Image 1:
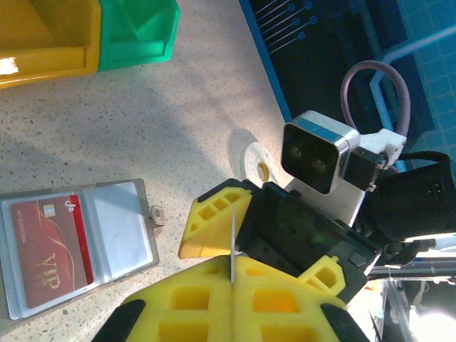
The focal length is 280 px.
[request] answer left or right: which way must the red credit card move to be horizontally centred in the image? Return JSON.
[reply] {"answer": "right"}
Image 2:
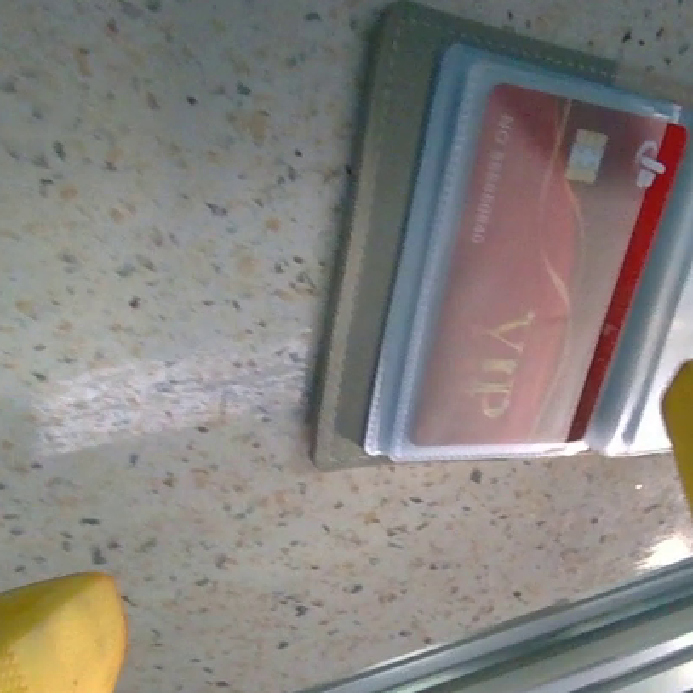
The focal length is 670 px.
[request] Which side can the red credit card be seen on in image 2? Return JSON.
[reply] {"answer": "right"}
